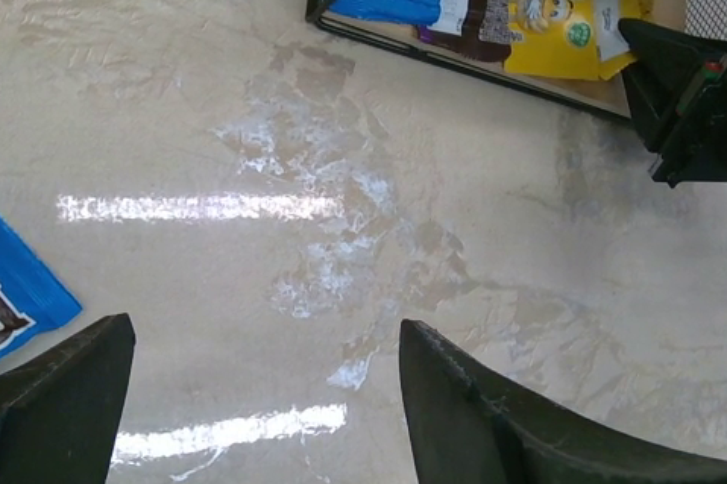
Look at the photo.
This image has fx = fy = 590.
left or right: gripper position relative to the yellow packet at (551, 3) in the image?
left
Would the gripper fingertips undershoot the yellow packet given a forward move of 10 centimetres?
Yes.
